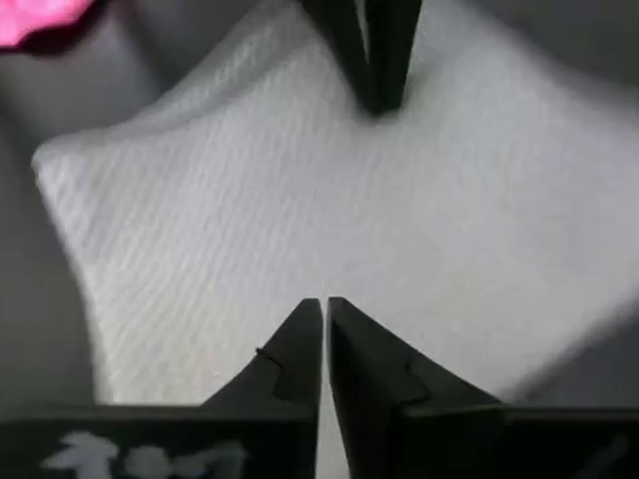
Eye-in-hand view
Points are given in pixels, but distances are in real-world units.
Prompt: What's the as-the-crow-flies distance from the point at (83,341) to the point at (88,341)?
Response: approximately 0.003 meters

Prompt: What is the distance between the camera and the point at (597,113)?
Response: approximately 0.165 meters

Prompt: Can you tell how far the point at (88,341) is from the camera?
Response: approximately 0.173 meters

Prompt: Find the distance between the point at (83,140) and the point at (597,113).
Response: approximately 0.244 meters

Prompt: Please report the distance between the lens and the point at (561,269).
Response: approximately 0.142 meters

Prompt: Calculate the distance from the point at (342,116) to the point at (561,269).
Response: approximately 0.105 meters

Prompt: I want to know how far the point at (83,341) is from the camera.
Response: approximately 0.173 meters

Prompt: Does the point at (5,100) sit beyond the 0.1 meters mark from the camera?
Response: yes

